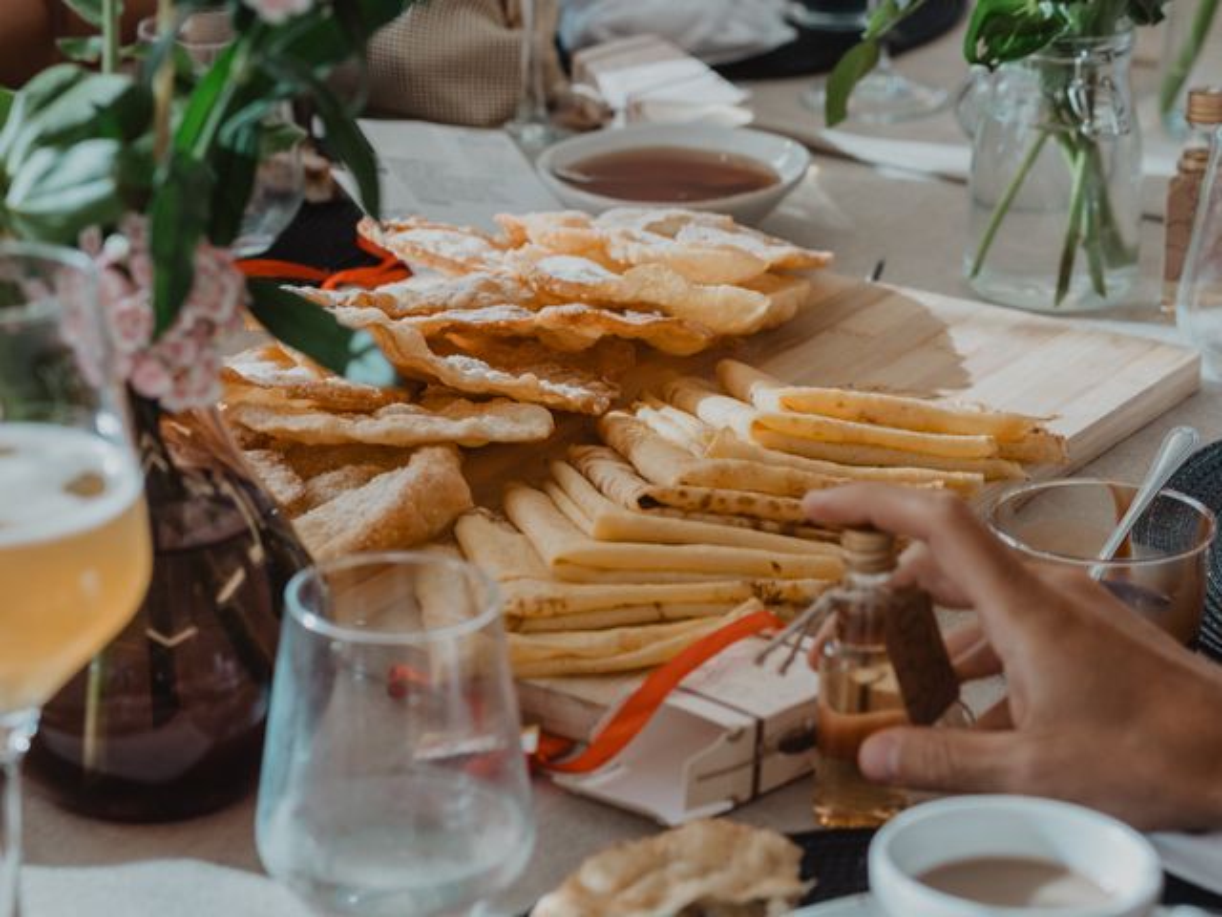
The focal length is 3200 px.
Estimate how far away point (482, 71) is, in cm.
211.5
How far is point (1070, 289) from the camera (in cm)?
176.2
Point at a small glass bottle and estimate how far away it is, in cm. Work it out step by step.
Pixel: (862, 686)
Opposite edges: (850, 824), (873, 530)
Span in pixels = √((873 − 850)² + (824 − 530)²) = 295 px
True span ≈ 10.9 cm
Depth = focal length × true span ÷ span in pixels = 3200 × 10.9 ÷ 295 = 118.2 cm
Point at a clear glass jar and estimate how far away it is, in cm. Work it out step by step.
Pixel: (1056, 178)
Opposite edges: (1043, 310), (1070, 41)
Span in pixels = √((1070 − 1043)² + (310 − 41)²) = 270 px
True span ≈ 14.8 cm
Depth = focal length × true span ÷ span in pixels = 3200 × 14.8 ÷ 270 = 175.4 cm
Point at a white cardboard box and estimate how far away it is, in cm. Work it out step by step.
Pixel: (692, 734)
Opposite edges: (527, 719), (810, 726)
Span in pixels = √((810 − 527)² + (726 − 719)²) = 283 px
True span ≈ 11.0 cm
Depth = focal length × true span ÷ span in pixels = 3200 × 11.0 ÷ 283 = 124.4 cm
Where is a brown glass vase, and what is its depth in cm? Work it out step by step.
Pixel: (178, 642)
Opposite edges: (132, 818), (216, 413)
Span in pixels = √((216 − 132)² + (818 − 413)²) = 414 px
True span ≈ 15.7 cm
Depth = focal length × true span ÷ span in pixels = 3200 × 15.7 ÷ 414 = 121.4 cm
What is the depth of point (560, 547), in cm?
134.8
